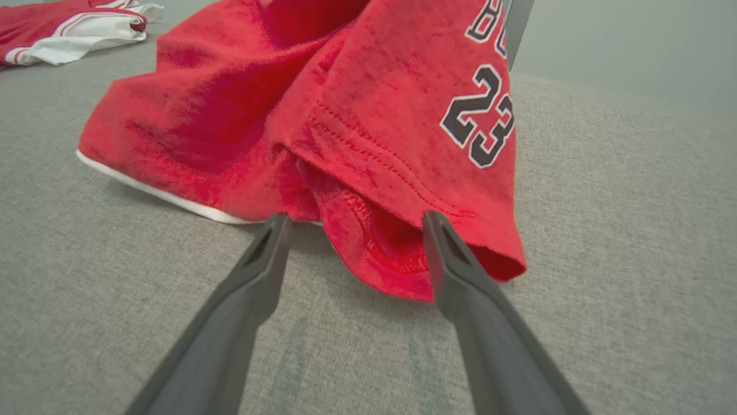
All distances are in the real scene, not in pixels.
How far do you reckon the point at x=609, y=118 is from the point at x=100, y=0? A rough figure will do. 65 cm
What depth does the camera see the point at x=387, y=403 at? A rough figure will do. 12 cm
Estimate the distance from the camera to the point at x=423, y=284. A rough figure will do. 13 cm
camera to the point at x=78, y=259 distance pls
A rough figure will do. 16 cm
Does the point at x=14, y=387 or the point at x=609, y=118 sit farther from the camera? The point at x=609, y=118
